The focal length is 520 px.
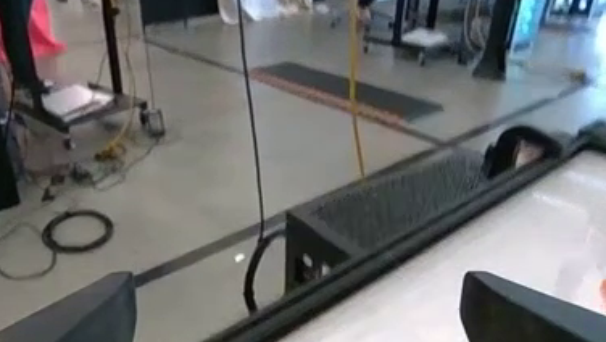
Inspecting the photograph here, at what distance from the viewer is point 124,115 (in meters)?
3.107

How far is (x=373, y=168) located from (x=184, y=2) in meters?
3.547

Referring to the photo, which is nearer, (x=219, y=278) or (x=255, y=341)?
(x=255, y=341)

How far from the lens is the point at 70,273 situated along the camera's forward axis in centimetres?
178.3

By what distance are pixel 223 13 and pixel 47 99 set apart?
10.191 ft

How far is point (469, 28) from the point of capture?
170.07 inches

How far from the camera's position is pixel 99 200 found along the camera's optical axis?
2246 mm

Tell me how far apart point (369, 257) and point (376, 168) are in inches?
84.89

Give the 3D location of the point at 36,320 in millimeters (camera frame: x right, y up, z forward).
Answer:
(-41, -23, 75)

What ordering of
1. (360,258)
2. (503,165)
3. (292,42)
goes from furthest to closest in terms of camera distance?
(292,42) > (503,165) > (360,258)

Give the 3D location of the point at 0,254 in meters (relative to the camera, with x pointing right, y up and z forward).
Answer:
(-1.161, -0.316, 1.879)

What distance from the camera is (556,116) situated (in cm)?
325.4

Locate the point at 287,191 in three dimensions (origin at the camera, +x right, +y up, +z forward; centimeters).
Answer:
(-7.5, -9.4, 237.1)

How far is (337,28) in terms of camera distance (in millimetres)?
5323

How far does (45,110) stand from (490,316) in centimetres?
293.9

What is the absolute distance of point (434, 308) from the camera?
414mm

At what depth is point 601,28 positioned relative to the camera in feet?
16.837

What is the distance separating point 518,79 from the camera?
3.883 m

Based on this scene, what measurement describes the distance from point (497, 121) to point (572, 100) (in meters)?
0.706

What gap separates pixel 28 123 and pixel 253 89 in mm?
1493

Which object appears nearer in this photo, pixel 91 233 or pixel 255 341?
pixel 255 341

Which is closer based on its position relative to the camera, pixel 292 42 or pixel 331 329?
pixel 331 329

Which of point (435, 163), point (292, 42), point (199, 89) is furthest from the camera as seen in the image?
point (292, 42)
